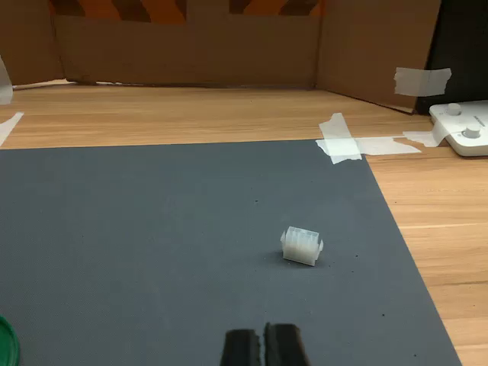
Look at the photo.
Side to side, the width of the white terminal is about 30 mm.
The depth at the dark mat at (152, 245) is 363 mm.
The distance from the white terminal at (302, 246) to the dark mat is 117 mm.
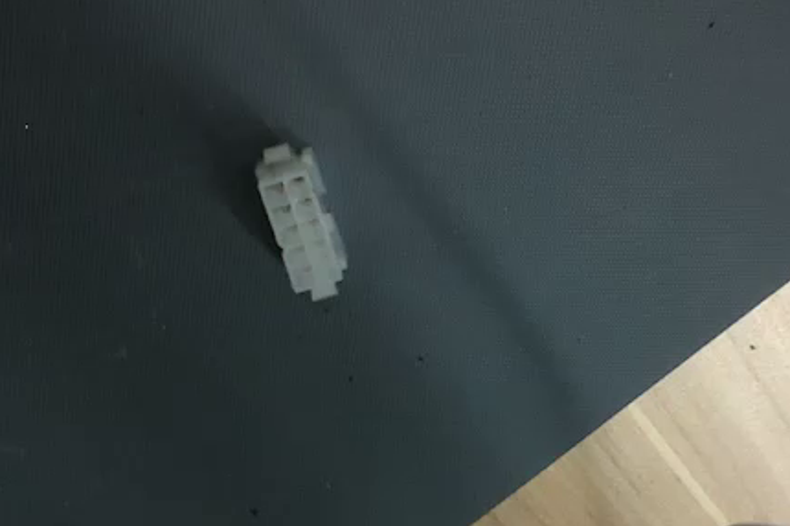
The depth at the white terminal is 216 mm.
